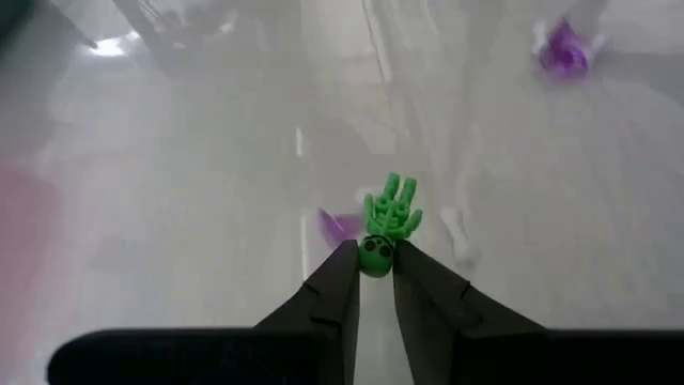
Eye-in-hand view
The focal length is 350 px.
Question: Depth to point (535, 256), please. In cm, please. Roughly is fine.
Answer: 14

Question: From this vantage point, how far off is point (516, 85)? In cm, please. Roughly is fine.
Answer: 18

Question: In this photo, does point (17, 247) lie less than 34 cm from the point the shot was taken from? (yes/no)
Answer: yes

